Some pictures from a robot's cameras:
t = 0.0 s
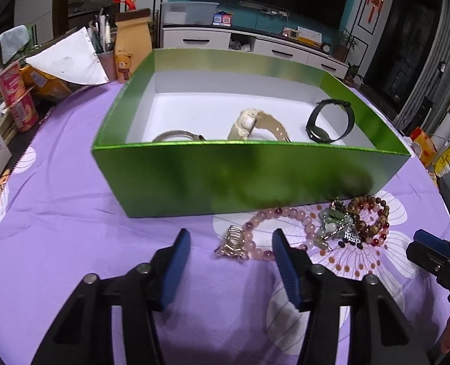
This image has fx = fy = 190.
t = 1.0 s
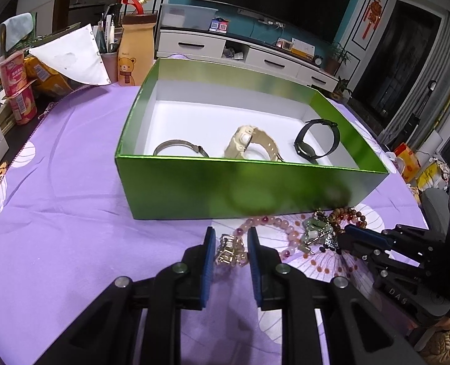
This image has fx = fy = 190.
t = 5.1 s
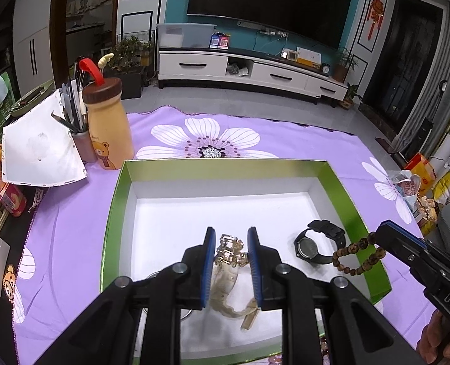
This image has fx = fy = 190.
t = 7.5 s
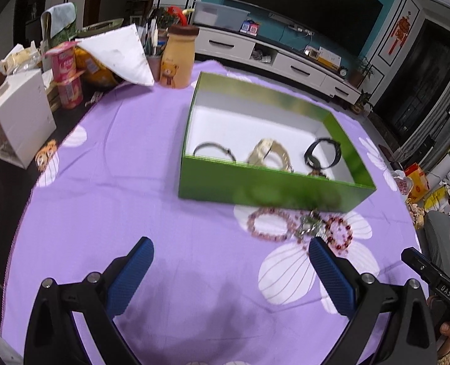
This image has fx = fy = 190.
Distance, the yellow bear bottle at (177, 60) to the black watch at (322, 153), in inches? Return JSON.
{"answer_in": 13.8}

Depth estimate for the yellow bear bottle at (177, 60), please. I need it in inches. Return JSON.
{"answer_in": 12.3}

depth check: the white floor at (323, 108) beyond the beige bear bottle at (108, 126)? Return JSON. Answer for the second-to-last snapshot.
{"answer": true}

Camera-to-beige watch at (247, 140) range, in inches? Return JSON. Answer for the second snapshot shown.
{"answer_in": 7.3}

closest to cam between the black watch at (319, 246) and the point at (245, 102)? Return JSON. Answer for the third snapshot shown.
{"answer": "black watch at (319, 246)"}

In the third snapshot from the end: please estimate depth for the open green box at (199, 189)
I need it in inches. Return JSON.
{"answer_in": 4.9}

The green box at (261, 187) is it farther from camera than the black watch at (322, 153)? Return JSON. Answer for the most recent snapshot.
{"answer": false}

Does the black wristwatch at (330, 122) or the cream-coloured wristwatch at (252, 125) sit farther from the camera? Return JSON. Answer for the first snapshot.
{"answer": "black wristwatch"}

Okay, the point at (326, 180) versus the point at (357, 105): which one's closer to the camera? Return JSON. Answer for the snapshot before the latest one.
{"answer": "point at (326, 180)"}

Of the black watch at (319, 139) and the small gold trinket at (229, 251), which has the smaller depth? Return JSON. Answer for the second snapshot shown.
{"answer": "small gold trinket"}

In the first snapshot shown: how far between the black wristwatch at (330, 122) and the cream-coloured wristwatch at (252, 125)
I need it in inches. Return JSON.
{"answer_in": 7.1}

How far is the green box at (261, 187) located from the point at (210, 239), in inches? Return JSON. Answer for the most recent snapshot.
{"answer_in": 3.1}

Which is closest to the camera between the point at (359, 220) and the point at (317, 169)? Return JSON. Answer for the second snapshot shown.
{"answer": "point at (317, 169)"}

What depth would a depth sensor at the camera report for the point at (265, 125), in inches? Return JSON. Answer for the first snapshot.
{"answer_in": 8.0}

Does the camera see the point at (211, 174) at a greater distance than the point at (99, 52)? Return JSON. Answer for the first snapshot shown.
{"answer": false}

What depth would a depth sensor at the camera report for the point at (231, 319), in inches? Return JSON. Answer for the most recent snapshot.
{"answer_in": 6.0}

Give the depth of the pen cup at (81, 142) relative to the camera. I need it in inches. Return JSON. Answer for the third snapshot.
{"answer_in": 9.5}

